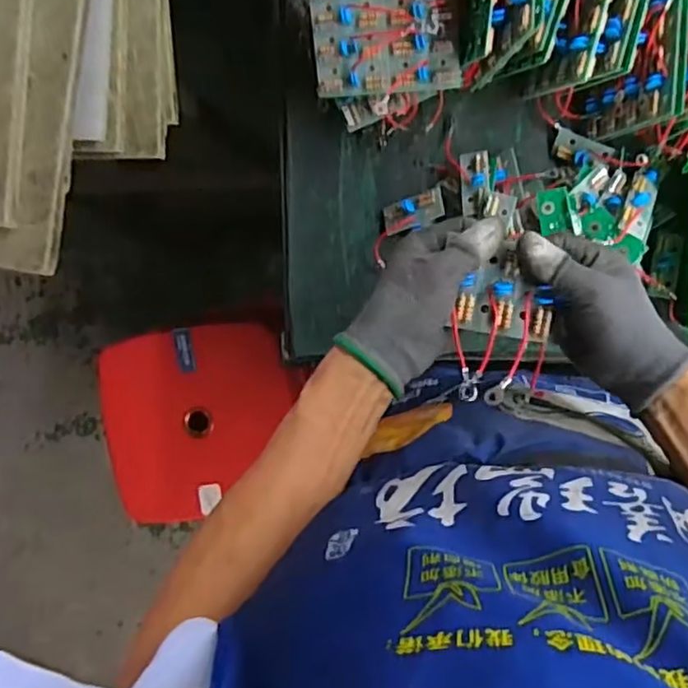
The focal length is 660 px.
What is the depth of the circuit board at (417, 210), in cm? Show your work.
Endpoints: (383, 225), (443, 201)
Physical size ≈ 6.6 cm
Apparent size = √((443 - 383)² + (225 - 201)²) = 65 px
Depth = focal length · physical size / apparent size = 660 · 6.6 / 65 = 67.0 cm
